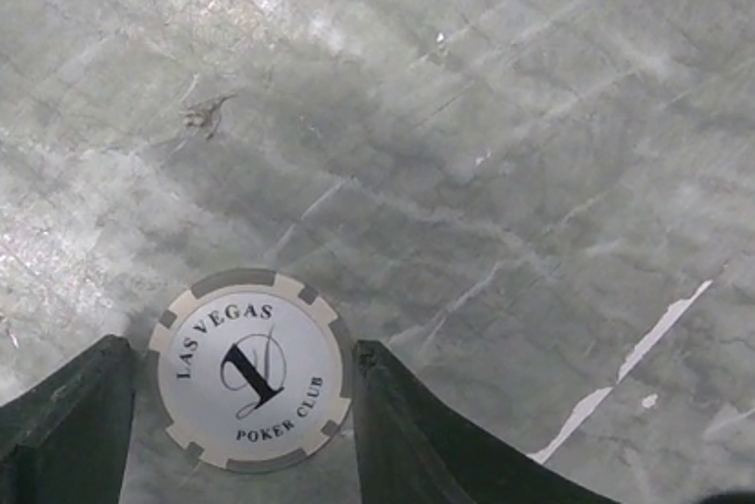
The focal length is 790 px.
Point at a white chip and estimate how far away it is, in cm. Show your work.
Pixel: (252, 342)
Edges: (250, 271), (250, 470)
Apparent size = 470 - 271 = 199 px
Actual size ~ 4.0 cm
Depth = focal length * actual size / apparent size = 790 * 4.0 / 199 = 15.9 cm
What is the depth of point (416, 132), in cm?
14.5
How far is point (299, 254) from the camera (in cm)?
15.0
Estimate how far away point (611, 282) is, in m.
0.15
